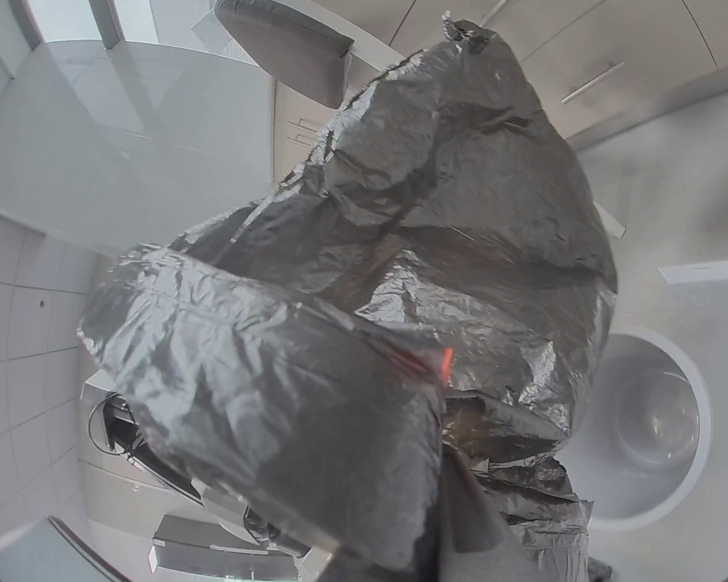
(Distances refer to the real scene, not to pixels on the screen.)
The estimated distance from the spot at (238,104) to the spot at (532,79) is 1272 millimetres.
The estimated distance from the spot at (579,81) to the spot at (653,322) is 481 millimetres.
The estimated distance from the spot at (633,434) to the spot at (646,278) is 291 millimetres.
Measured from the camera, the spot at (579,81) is 343 millimetres away.
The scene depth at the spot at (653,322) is 314 millimetres.
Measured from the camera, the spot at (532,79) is 393 millimetres away.
